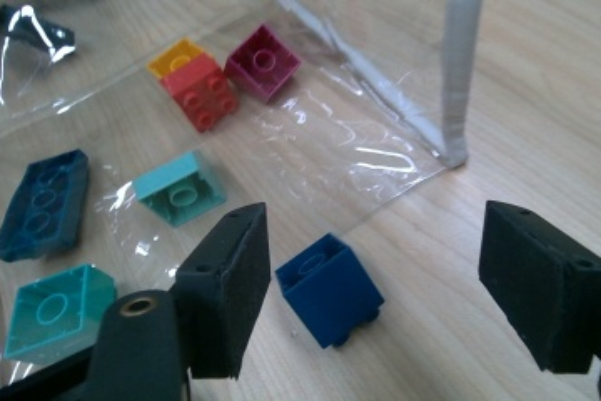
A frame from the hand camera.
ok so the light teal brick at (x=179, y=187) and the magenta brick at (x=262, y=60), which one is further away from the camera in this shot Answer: The farther one is the magenta brick.
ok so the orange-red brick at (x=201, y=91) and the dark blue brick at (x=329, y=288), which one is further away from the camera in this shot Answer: The farther one is the orange-red brick.
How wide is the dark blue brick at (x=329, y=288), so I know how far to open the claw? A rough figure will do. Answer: Just about 3 centimeters.
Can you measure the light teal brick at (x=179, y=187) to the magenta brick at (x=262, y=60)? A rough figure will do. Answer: roughly 9 centimeters
